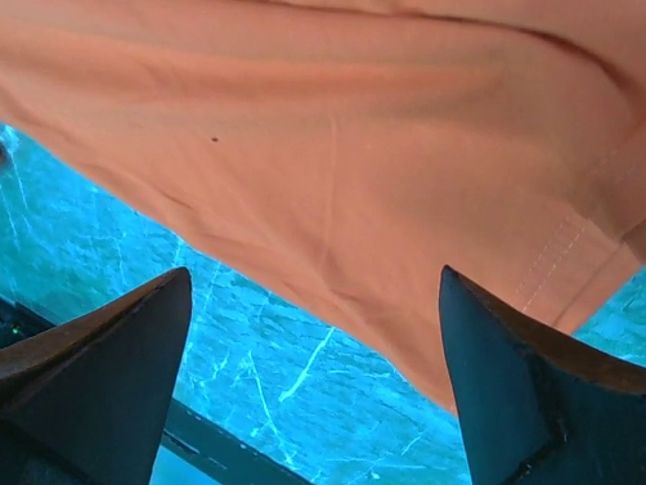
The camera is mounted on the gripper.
How far does point <553, 189> lie from the point of view of this shot in inches?
Answer:
6.4 inches
For this image, determine the depth of point <327, 85>. (Unit: inches)
Answer:
7.3 inches
Which has the larger distance to the camera, point <135, 194> or point <3, 279>?
Answer:
point <3, 279>
Depth reading at point <403, 147> in inches?
Answer:
7.2 inches
which of point <357, 215> and point <344, 396> does the camera see from farther away
Answer:
point <344, 396>
Now find how far point <403, 147> is from point <135, 194>. (Unit: inches)
Answer:
6.9 inches
